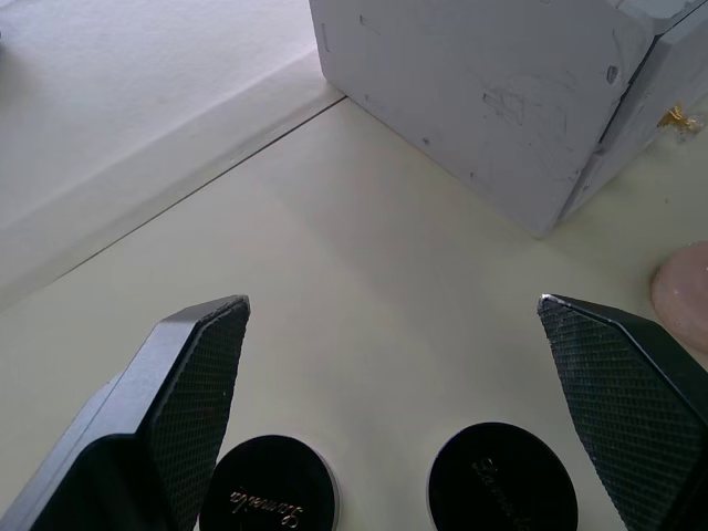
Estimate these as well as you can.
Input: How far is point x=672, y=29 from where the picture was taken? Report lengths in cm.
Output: 13.6 centimeters
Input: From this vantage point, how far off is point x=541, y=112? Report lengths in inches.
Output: 7.0 inches
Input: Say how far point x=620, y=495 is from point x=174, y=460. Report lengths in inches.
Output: 2.8 inches
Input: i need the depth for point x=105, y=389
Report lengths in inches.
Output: 2.5 inches
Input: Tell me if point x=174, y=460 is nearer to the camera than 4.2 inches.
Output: yes
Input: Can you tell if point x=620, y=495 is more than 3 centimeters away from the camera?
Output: yes
